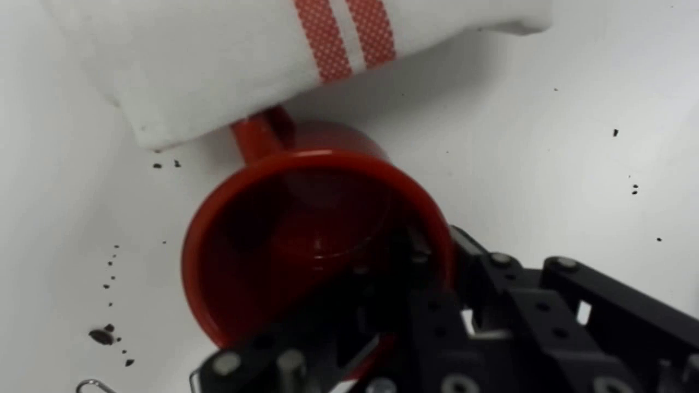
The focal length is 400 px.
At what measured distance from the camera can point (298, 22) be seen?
0.426 feet

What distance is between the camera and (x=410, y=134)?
0.209 metres

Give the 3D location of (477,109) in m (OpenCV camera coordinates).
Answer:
(0.067, -0.046, 0.209)

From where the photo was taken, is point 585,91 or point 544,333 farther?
point 585,91

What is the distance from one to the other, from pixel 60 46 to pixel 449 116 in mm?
184

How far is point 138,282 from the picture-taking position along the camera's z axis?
220 mm

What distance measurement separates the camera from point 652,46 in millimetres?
208

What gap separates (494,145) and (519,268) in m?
0.107

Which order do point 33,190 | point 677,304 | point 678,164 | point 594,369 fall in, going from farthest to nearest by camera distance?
1. point 677,304
2. point 678,164
3. point 33,190
4. point 594,369

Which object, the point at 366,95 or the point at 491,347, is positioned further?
the point at 366,95

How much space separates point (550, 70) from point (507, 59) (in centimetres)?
2.5

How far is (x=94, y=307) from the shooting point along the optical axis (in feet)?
0.727

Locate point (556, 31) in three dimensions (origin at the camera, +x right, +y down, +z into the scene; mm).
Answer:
(103, -83, 200)

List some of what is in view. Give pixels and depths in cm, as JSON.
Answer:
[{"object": "red cup", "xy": [322, 219], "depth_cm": 20.8}]

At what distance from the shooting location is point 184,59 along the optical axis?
0.433ft

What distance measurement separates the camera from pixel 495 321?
0.346 ft

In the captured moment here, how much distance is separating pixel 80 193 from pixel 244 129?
116 mm

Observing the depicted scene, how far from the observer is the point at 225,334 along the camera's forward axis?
5.67 inches
